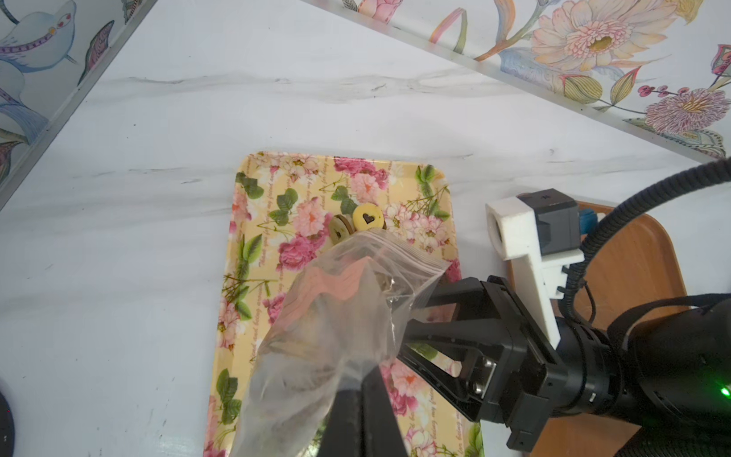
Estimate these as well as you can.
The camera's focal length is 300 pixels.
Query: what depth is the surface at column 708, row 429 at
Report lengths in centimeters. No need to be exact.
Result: 15 cm
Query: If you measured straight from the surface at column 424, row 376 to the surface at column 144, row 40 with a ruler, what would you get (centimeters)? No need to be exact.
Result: 40 cm
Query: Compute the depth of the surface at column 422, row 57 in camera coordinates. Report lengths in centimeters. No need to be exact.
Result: 38 cm
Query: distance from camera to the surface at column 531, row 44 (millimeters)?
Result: 385 mm
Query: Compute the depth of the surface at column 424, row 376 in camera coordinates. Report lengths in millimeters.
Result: 213 mm
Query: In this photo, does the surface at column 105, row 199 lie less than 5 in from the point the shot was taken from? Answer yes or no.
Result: No
